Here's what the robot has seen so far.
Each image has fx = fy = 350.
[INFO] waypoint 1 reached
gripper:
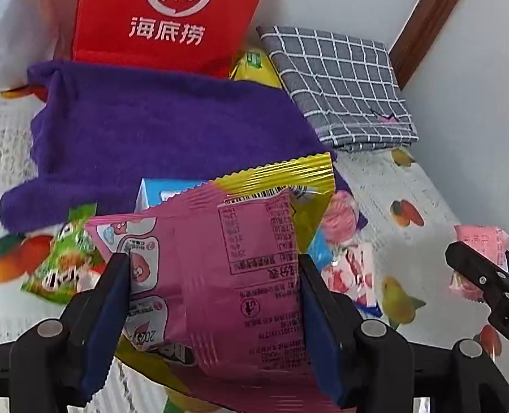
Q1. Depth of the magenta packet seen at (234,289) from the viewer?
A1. 97 millimetres

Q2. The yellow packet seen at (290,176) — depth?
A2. 127 millimetres

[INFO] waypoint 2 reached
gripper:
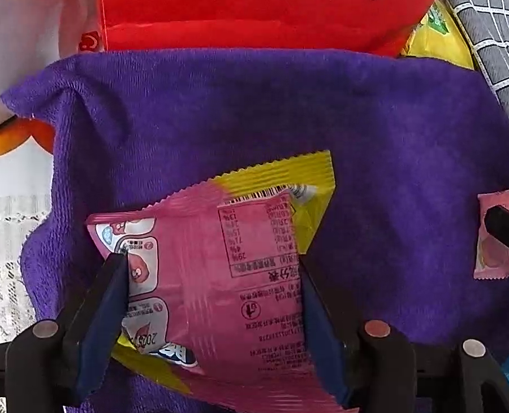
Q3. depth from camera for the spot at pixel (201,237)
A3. 108 millimetres

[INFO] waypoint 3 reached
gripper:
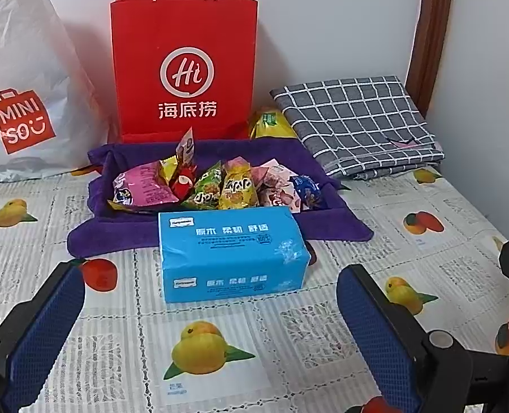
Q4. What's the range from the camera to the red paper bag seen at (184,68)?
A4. 496 millimetres

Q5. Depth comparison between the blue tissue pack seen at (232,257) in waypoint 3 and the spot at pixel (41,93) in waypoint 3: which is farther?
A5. the spot at pixel (41,93) in waypoint 3

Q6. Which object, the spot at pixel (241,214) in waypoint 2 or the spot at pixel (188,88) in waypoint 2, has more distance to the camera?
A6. the spot at pixel (188,88) in waypoint 2

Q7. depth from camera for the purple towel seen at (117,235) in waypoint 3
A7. 388 millimetres

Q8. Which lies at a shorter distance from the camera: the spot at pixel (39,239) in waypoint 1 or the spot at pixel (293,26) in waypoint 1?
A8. the spot at pixel (39,239) in waypoint 1

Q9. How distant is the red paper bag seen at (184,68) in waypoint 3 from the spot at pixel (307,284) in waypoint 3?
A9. 359 millimetres

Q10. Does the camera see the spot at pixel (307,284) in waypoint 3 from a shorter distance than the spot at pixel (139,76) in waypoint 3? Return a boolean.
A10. true

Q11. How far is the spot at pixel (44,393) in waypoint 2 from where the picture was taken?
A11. 52 millimetres

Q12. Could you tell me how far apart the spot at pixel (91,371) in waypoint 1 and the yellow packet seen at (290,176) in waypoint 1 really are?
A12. 93 millimetres

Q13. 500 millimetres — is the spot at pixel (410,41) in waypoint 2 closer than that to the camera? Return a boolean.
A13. true

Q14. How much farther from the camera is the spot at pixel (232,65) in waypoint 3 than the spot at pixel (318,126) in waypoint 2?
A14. 305 millimetres

